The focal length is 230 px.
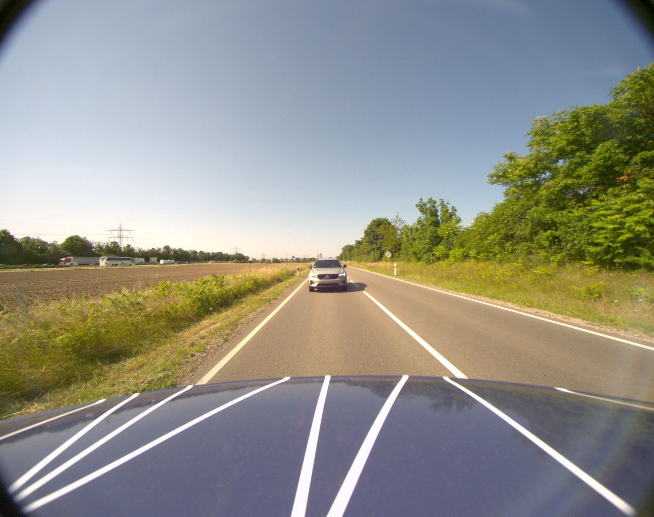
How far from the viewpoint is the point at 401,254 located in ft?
108

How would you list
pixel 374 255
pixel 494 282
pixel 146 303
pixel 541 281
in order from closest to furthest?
pixel 146 303 → pixel 541 281 → pixel 494 282 → pixel 374 255

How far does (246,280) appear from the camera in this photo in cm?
1265

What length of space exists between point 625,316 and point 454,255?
1225cm

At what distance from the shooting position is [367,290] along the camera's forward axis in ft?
39.4

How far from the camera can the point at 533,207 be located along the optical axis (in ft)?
36.0

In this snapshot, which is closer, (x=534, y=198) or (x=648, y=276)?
(x=648, y=276)

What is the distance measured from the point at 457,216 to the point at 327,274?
1399 cm

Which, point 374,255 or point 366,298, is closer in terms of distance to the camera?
point 366,298

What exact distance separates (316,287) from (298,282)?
6.84 m

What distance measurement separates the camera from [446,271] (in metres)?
16.7

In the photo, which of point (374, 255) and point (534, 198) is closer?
point (534, 198)

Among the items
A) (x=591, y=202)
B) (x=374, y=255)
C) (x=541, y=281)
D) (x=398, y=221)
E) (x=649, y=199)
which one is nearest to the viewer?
(x=649, y=199)

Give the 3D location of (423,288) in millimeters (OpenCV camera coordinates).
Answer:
(4944, 1443, 11906)

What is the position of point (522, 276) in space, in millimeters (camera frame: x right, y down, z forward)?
(8921, 716, 10552)

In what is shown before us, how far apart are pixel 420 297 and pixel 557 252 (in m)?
6.87

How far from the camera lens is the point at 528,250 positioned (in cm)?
1129

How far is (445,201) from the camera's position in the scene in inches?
824

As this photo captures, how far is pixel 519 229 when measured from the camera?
12204 mm

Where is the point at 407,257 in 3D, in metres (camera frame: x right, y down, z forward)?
(9.59, -0.38, 27.68)

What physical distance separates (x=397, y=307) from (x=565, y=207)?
1003 cm

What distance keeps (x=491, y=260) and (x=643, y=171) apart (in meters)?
6.80

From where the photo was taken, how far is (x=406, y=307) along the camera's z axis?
7563 millimetres
